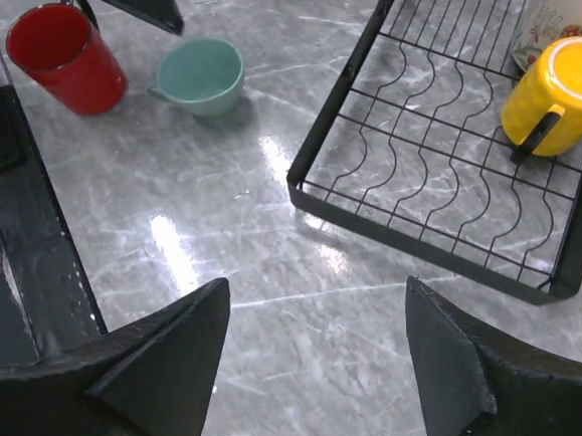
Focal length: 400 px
For someone facing the camera, would it be right to tell them the glossy yellow mug located at x=577, y=79 is on their left compared to the teal-glazed mug located at x=199, y=75?
A) yes B) no
A
If a scanner bar swept this photo starting at its right side, which would it pass over later, the teal-glazed mug located at x=199, y=75 or the glossy yellow mug located at x=577, y=79?
A) the glossy yellow mug B) the teal-glazed mug
B
